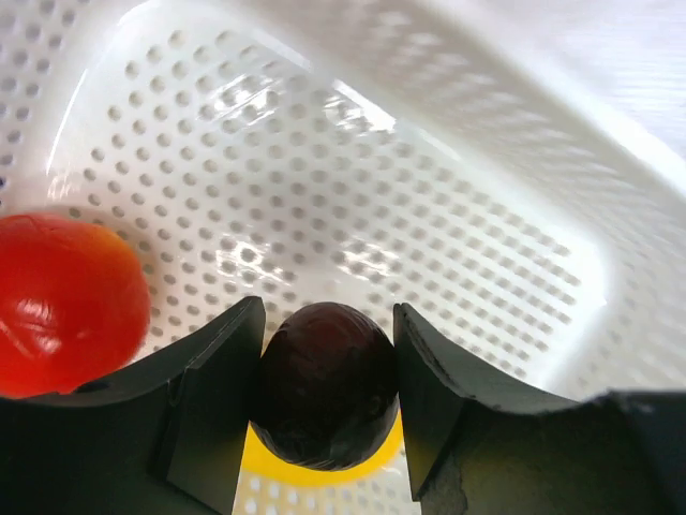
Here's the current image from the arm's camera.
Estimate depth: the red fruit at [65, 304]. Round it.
16 cm
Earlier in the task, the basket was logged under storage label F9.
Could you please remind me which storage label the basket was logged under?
Label F9
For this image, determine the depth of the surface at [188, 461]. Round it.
7 cm
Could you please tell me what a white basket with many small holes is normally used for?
It is normally used for holding or storing items while letting air or water pass through.
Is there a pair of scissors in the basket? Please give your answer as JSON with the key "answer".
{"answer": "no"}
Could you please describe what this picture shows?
A black two-fingered gripper has a dark, shiny, rounded object between its fingers above a white perforated basket, with a glossy red round item and something yellow also in view.
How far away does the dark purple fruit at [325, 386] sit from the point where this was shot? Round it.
13 cm
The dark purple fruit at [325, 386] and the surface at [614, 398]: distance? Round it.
10 cm
